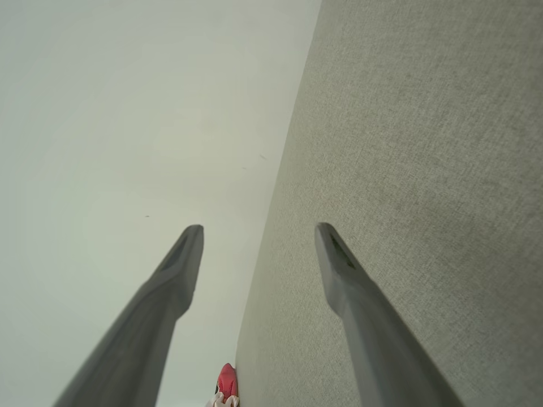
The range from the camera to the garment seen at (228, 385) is 582 mm.
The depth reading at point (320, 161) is 271 mm.
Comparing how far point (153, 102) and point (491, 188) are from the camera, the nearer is point (491, 188).
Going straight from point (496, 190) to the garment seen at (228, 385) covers 650 mm.
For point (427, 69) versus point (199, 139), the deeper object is point (199, 139).
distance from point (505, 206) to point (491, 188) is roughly 10 mm
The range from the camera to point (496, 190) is 118 mm.
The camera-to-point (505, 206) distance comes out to 115 mm.
